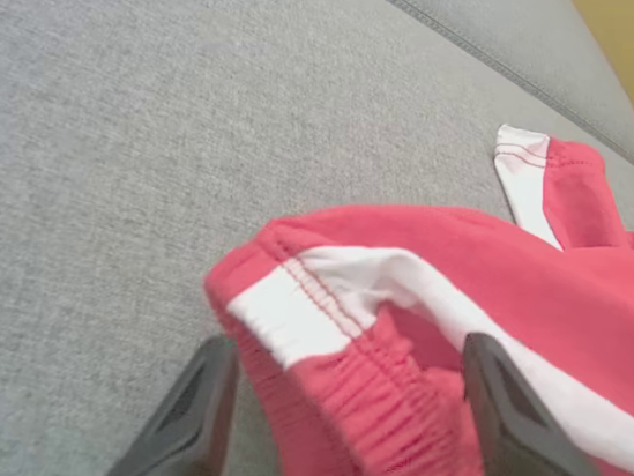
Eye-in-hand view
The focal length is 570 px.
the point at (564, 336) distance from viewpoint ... 6.1 in
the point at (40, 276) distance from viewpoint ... 5.3 in
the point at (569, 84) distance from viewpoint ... 26.4 in
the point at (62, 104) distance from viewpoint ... 6.6 in
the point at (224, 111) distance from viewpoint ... 8.0 in
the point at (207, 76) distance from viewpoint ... 8.3 in
